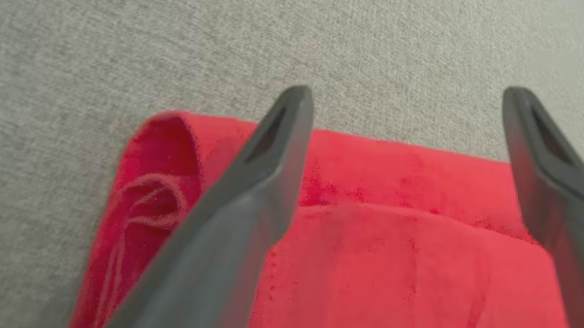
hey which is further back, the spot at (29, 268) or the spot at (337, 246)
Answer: The spot at (337, 246)
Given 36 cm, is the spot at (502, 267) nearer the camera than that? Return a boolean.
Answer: True
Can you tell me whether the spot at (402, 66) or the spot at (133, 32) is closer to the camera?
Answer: The spot at (133, 32)
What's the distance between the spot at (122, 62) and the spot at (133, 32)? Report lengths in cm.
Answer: Roughly 0.9 cm
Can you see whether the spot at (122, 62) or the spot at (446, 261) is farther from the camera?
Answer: The spot at (446, 261)
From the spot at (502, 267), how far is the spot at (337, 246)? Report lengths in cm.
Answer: Roughly 7.8 cm
